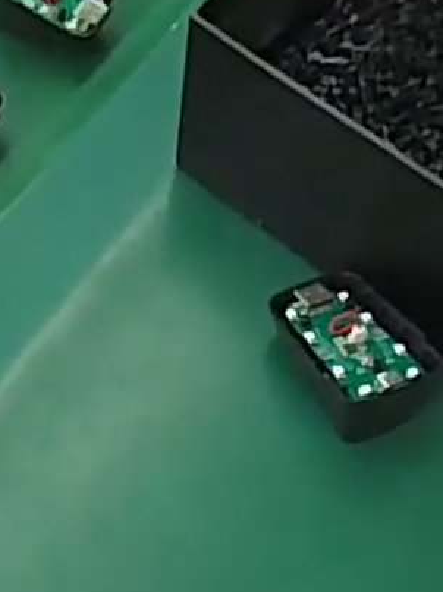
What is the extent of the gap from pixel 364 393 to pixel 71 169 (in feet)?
0.61

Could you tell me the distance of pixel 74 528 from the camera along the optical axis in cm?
36.6

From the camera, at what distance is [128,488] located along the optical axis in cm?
37.8

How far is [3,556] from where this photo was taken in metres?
0.35

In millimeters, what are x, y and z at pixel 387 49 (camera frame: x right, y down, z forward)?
(73, -109, 455)

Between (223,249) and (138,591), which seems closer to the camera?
(138,591)

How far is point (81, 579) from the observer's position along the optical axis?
1.167ft

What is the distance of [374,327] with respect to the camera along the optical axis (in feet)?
1.30

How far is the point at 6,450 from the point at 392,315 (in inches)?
6.47

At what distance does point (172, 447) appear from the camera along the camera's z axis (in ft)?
1.27

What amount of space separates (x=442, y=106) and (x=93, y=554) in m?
0.25

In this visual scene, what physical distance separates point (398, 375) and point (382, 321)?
3.1 centimetres

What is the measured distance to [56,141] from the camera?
18.59 inches

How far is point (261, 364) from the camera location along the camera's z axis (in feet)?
1.34

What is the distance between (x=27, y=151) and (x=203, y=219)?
9.4 cm

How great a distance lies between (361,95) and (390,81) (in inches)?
0.71

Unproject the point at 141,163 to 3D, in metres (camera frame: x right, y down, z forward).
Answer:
(-0.039, -0.062, 0.467)

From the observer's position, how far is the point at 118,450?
38.5 centimetres

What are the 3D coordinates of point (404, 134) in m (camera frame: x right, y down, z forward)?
(0.079, -0.069, 0.440)

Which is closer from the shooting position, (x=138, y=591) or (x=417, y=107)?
(x=138, y=591)
